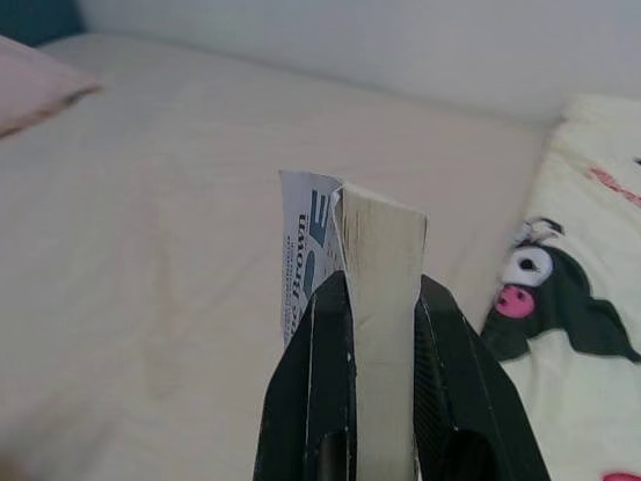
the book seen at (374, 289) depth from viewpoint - 8.5 centimeters
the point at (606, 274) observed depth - 52.8 centimeters
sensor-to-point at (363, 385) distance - 7.9 centimeters
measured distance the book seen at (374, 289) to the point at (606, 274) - 54.3 centimeters
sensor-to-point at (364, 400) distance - 7.8 centimeters
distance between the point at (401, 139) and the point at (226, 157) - 30.9 centimeters
